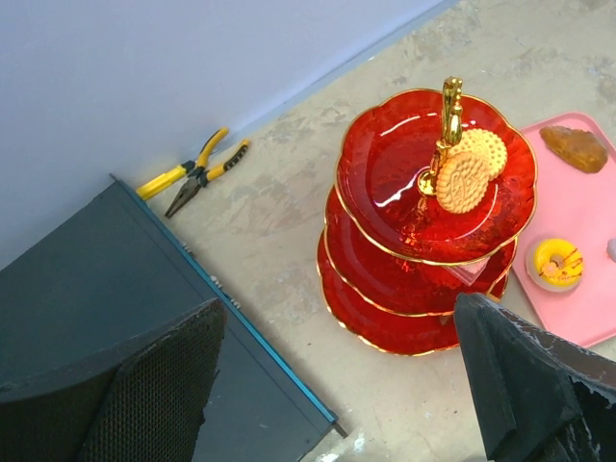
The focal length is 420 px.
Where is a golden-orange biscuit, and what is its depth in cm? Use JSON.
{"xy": [462, 182], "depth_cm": 31.4}
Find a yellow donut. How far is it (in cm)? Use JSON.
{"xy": [555, 257], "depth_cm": 52.2}
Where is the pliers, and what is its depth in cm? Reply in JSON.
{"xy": [201, 177], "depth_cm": 60.9}
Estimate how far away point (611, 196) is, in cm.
57.0
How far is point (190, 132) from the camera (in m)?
0.61
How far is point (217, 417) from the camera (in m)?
0.45
